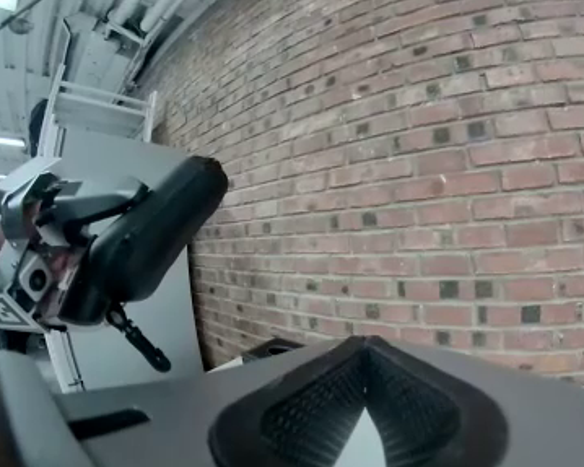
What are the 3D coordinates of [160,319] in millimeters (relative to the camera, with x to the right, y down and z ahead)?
(-540, 342, 970)

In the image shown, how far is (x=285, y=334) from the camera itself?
31.58 inches

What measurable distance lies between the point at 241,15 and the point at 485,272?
1.46 m

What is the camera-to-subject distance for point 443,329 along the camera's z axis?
0.47 metres

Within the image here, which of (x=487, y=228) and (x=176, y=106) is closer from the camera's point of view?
(x=487, y=228)

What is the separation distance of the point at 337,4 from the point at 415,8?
293mm

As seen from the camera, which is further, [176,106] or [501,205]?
[176,106]

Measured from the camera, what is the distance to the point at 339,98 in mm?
629

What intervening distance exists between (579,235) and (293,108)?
2.750 ft

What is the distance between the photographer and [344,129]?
2.041ft

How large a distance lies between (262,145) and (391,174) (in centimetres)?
48.1

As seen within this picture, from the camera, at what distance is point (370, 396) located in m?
0.10

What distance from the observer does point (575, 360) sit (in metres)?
0.26

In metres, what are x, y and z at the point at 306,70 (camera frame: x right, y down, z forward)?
(0.023, -0.522, 0.707)

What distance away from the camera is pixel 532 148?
1.053ft

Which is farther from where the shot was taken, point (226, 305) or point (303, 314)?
point (226, 305)

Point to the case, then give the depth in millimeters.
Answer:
[150, 235], 188 millimeters

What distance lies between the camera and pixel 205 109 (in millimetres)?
1116
